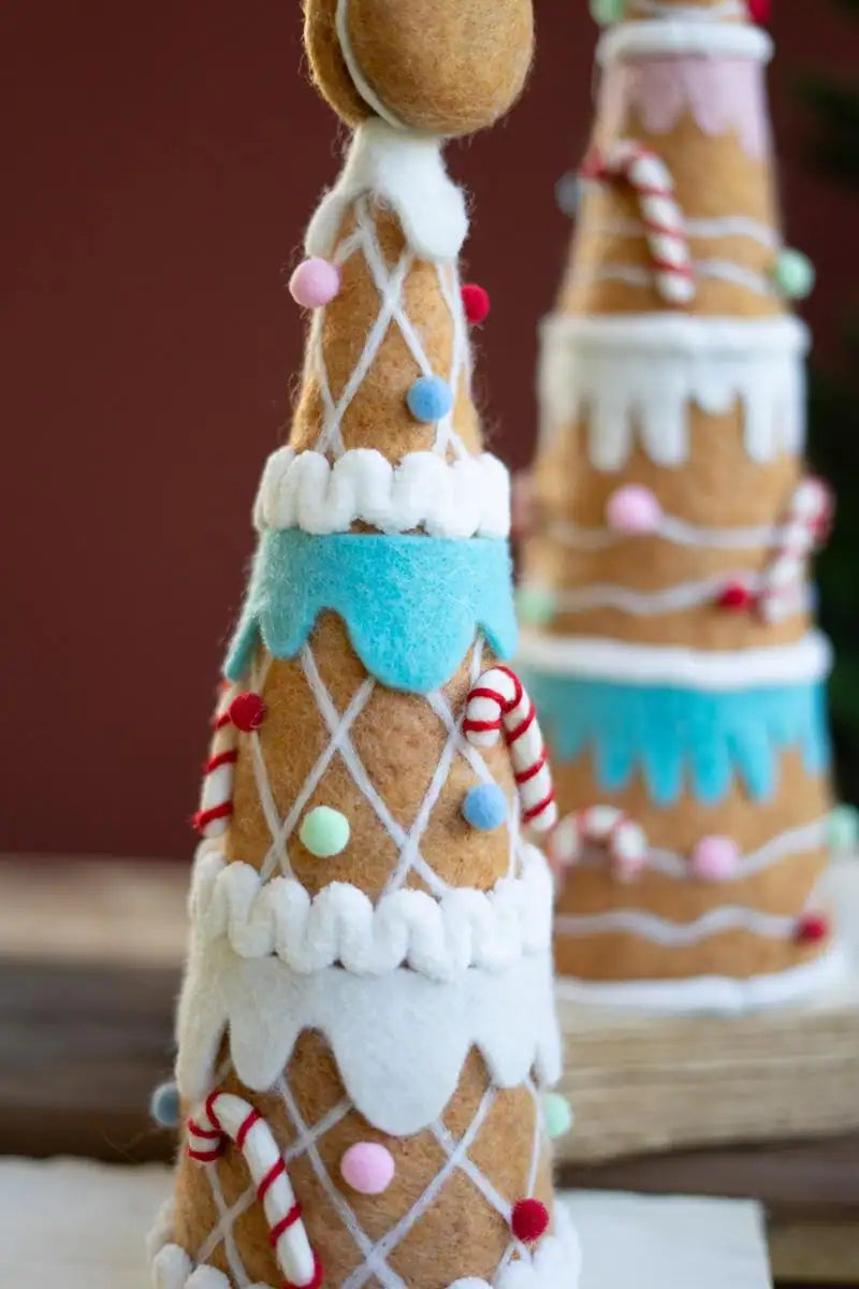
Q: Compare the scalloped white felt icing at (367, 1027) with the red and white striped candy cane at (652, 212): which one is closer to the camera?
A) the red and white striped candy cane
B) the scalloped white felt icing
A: B
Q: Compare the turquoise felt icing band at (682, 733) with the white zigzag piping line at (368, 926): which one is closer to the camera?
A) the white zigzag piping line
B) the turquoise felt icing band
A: A
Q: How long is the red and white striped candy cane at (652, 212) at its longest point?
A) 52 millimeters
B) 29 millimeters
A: A
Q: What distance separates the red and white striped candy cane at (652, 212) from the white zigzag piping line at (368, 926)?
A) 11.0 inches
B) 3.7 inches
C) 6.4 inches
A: A
